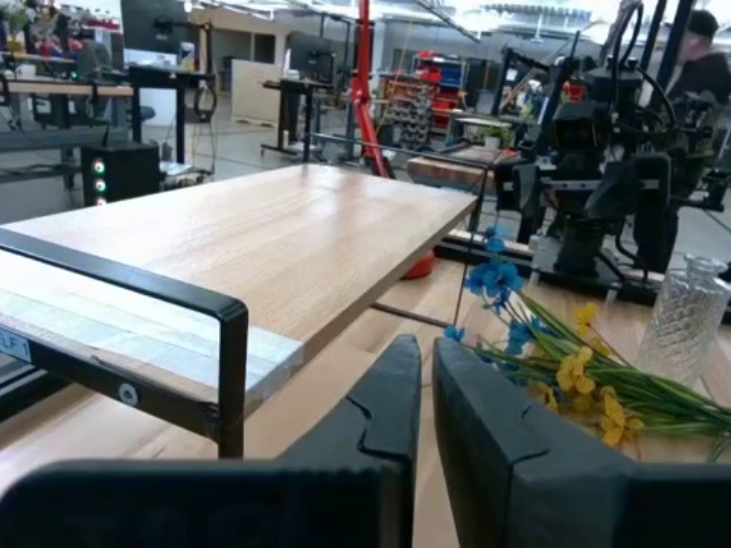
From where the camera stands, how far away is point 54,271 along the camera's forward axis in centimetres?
23.3

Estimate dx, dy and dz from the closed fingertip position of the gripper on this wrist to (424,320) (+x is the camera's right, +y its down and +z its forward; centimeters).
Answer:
(5.3, 3.3, 45.6)

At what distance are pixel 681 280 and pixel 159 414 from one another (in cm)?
46.2

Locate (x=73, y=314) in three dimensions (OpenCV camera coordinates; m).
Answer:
(-0.113, 0.016, 0.195)

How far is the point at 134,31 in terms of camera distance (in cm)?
346.6

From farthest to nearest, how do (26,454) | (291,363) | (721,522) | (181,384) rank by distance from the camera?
1. (26,454)
2. (291,363)
3. (181,384)
4. (721,522)

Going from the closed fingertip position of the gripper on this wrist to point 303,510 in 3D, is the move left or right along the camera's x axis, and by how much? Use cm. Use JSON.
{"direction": "left", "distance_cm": 1.9}

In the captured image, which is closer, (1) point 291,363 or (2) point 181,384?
(2) point 181,384

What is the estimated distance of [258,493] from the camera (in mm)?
35

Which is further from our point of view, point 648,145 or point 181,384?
point 648,145

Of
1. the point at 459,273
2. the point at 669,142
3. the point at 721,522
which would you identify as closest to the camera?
the point at 721,522

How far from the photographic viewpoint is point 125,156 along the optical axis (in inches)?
128.01

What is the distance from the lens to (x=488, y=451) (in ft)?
0.23

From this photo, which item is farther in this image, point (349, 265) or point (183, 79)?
point (183, 79)

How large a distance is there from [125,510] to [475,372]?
0.06 m

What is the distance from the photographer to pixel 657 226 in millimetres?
516

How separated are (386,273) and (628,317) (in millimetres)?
494

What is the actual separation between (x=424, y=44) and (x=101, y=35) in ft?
7.25

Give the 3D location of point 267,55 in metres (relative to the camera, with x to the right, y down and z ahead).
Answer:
(-0.745, -1.667, 3.800)

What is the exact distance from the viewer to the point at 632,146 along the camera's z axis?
0.53 m

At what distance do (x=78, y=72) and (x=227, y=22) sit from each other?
1.07 m

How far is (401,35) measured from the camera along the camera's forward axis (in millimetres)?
3624

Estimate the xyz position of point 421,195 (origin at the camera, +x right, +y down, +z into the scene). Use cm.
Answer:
(5.5, -7.6, 48.1)

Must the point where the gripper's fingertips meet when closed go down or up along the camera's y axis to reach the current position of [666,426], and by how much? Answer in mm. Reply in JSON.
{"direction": "down", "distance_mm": 106}

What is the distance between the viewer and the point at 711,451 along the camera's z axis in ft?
1.27

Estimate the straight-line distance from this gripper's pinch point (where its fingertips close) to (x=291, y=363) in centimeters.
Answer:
9.3
